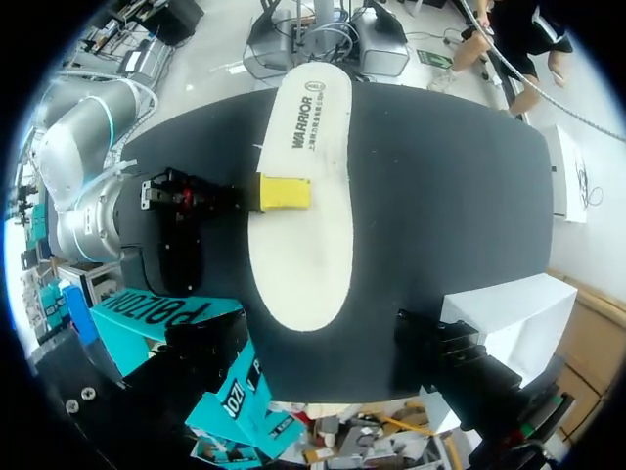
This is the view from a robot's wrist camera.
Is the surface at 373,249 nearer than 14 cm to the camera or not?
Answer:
no
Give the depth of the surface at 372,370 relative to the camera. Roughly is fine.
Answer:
About 31 cm from the camera.
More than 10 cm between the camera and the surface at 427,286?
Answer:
yes
